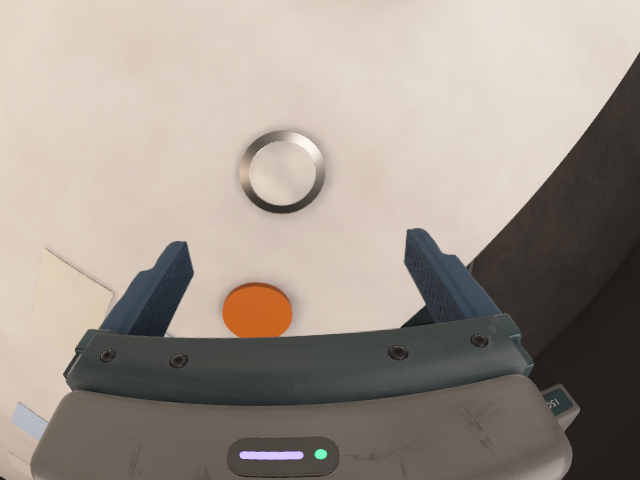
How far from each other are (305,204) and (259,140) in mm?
85

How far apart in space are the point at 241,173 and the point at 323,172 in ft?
0.281

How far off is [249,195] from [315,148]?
85 millimetres

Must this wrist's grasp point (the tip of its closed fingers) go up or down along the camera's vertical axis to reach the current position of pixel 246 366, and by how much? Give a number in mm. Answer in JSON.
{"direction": "down", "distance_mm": 22}

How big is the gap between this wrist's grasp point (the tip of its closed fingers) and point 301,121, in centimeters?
20.1

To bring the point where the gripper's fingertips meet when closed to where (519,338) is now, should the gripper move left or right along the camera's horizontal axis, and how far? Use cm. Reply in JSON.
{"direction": "right", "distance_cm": 7.4}

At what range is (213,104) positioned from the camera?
0.978 ft

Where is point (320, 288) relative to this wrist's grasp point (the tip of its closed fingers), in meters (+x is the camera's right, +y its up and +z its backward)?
(0.012, -0.055, -0.245)

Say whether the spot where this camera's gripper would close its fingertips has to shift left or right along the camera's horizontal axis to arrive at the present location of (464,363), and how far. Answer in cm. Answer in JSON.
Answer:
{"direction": "right", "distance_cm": 4.4}

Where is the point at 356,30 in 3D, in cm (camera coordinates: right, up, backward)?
(3.7, 21.2, -28.3)

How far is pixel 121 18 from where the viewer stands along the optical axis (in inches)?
9.43

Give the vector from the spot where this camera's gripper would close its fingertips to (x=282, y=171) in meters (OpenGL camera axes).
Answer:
(-0.027, 0.077, -0.169)

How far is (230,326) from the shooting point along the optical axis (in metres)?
0.405

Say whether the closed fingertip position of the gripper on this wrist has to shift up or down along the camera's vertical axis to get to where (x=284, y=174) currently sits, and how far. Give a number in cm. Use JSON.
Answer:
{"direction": "up", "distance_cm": 7.4}

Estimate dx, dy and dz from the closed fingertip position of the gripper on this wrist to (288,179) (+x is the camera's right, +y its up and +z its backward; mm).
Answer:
(-21, 69, -174)

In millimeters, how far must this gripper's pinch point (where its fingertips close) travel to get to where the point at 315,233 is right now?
212

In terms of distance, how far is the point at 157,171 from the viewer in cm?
31.8

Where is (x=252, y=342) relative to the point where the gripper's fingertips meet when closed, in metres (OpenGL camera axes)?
(-0.004, -0.018, 0.089)

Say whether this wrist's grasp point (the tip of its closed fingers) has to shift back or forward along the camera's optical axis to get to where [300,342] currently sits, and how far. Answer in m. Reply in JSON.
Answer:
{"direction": "back", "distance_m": 0.090}

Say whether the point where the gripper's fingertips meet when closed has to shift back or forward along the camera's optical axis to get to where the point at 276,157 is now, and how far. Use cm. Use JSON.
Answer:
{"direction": "forward", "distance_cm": 16.2}
